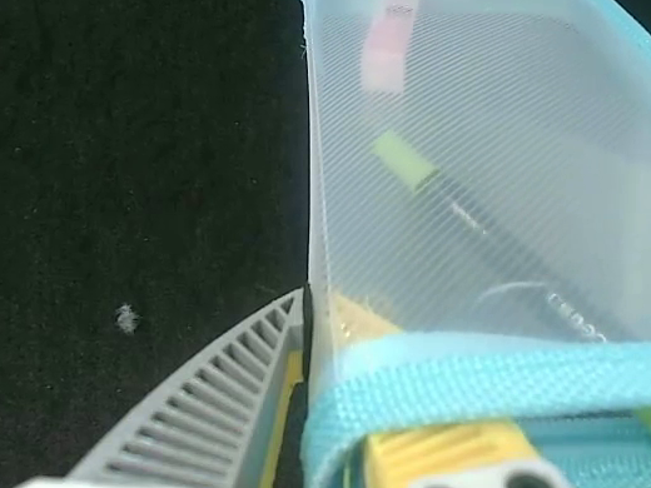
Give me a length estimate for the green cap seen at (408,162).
It comes to about 0.025 meters.
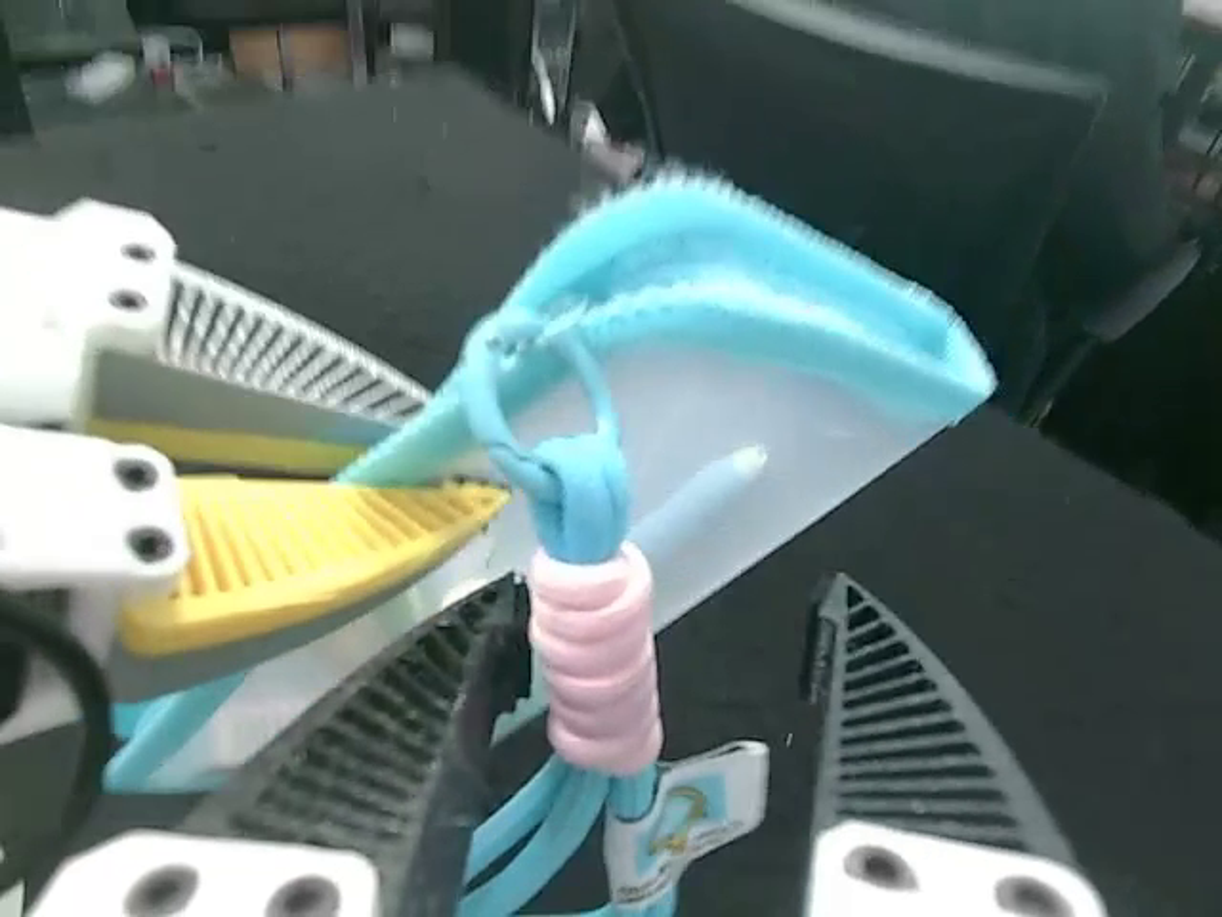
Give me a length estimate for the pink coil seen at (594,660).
It comes to about 0.030 meters.
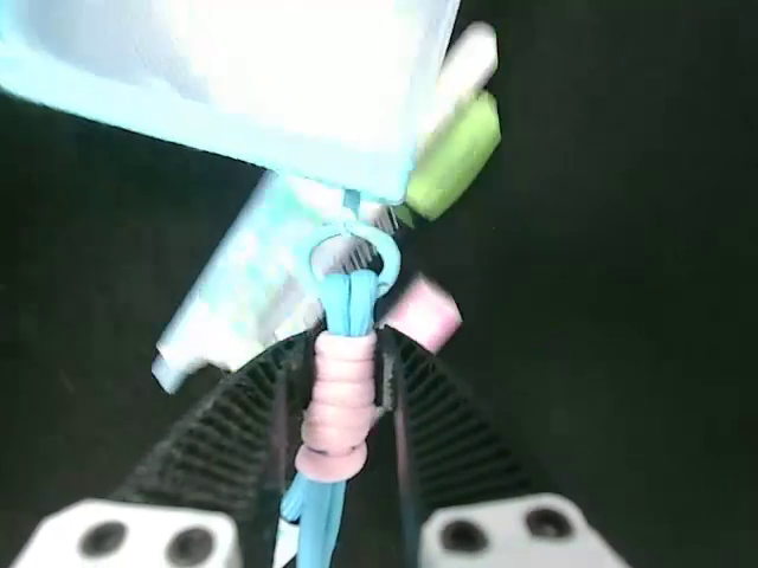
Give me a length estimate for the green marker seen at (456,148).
It comes to about 0.045 meters.
